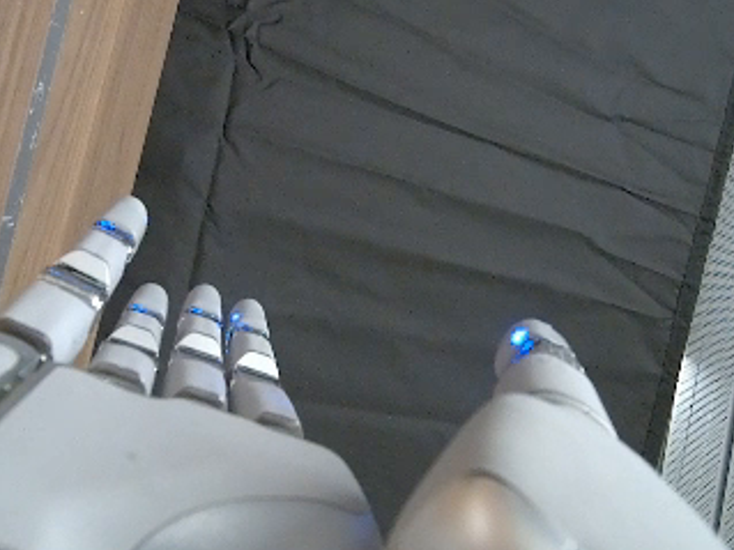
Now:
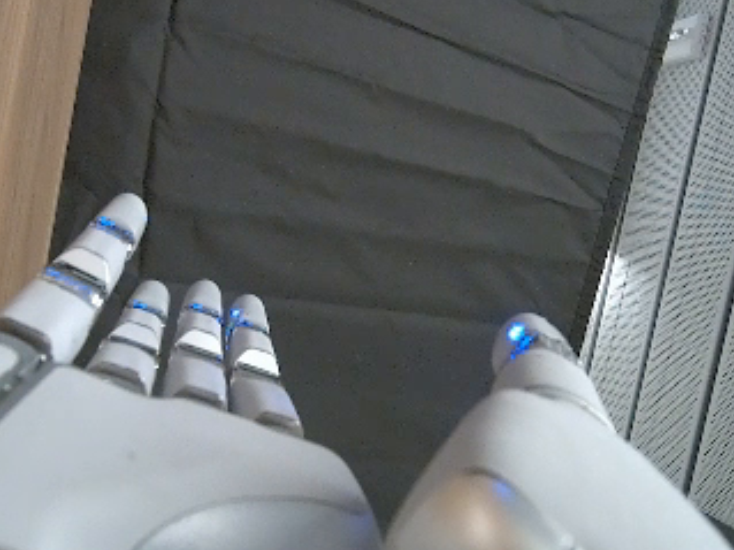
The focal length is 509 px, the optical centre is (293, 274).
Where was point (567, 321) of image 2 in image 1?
[637, 435]
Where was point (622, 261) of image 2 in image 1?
[692, 367]
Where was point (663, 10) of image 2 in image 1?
[727, 114]
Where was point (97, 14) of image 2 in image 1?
[156, 123]
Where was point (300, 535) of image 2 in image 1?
moved
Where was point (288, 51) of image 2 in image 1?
[338, 156]
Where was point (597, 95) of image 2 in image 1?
[659, 198]
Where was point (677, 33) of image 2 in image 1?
out of view
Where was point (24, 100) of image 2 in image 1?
[79, 218]
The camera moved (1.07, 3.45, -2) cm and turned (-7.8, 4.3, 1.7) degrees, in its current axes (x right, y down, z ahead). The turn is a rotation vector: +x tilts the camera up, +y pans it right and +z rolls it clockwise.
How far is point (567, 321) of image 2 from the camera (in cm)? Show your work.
In image 1: (637, 435)
Lens distortion: small, but non-square pixels can throw off triangulation
Depth by eye ≈ 86.0 cm
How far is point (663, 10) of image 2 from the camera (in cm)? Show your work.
In image 1: (727, 114)
Lens distortion: small, but non-square pixels can throw off triangulation
Depth by eye ≈ 81.1 cm
